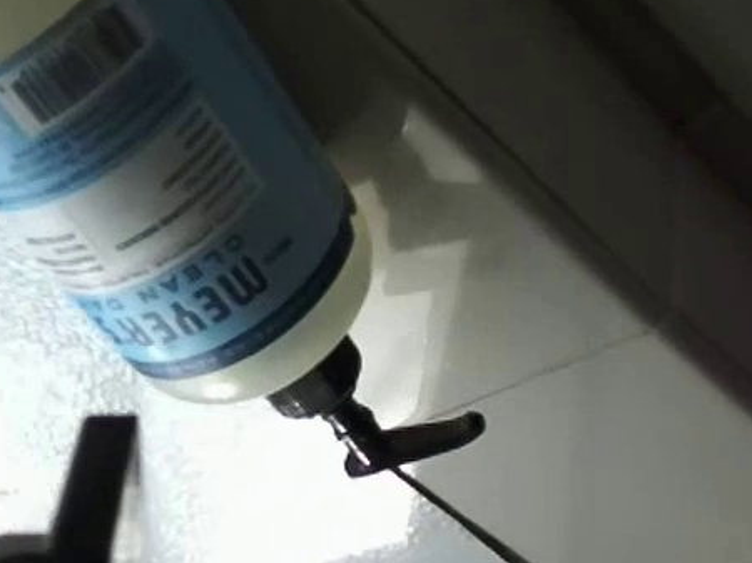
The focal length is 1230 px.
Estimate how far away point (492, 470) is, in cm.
38.8
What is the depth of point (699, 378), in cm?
33.6
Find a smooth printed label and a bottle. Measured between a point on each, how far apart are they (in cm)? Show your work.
Smooth printed label: pixel (127, 141), depth: about 23.4 cm
Bottle: pixel (54, 44), depth: about 22.0 cm
Offset across the image: about 2.0 cm
Depth offset = 23.4 - 22.0 = 1.4 cm
Straight-line distance = sqrt(offset across the image^2 + depth offset^2) = sqrt(2.0^2 + 1.4^2) = 2.4 cm
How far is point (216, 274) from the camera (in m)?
0.254
